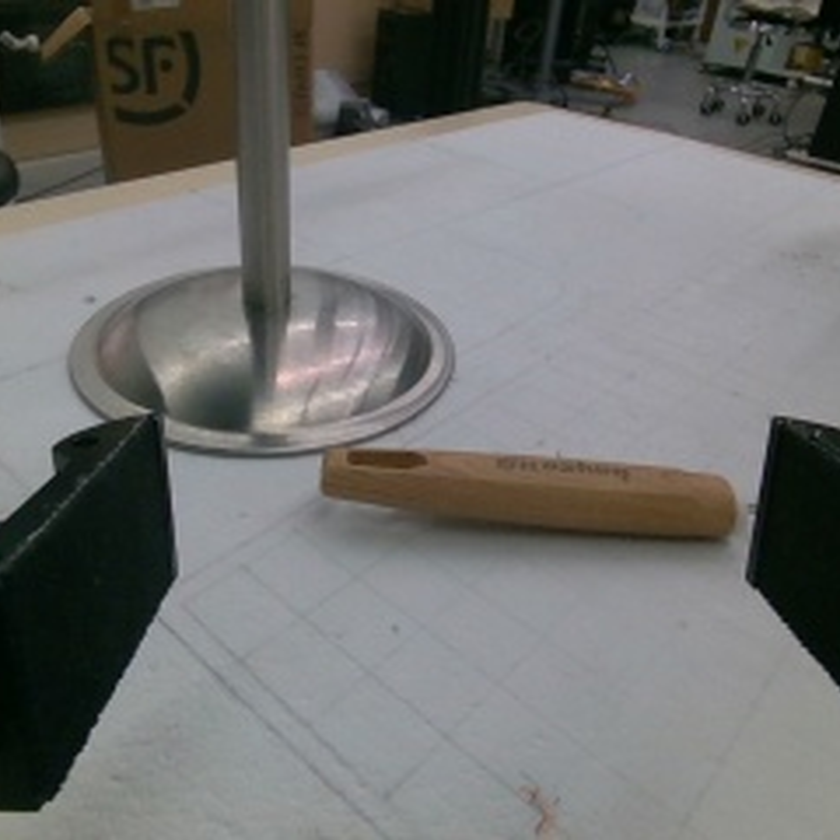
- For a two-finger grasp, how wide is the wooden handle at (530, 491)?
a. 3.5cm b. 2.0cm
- b
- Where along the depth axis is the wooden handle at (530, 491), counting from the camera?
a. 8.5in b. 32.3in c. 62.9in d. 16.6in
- a
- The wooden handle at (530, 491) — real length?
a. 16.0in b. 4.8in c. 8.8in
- b
